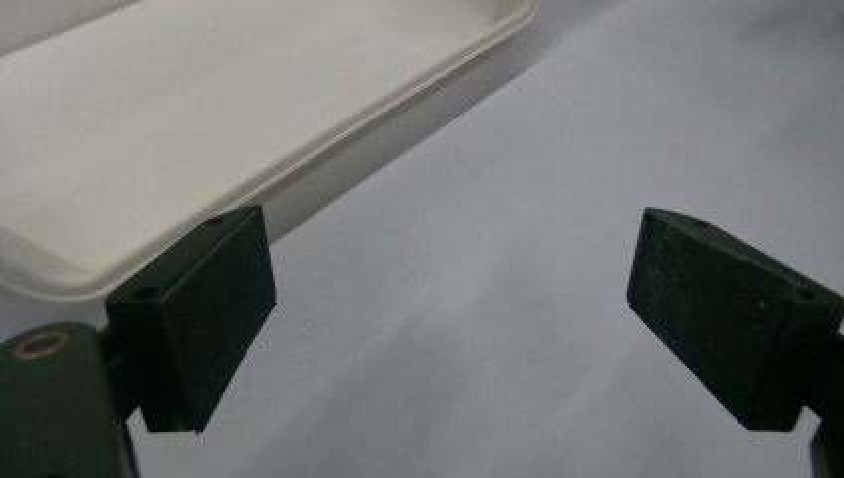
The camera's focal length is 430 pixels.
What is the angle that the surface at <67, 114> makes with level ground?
1 deg.
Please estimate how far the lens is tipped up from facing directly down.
33 deg.
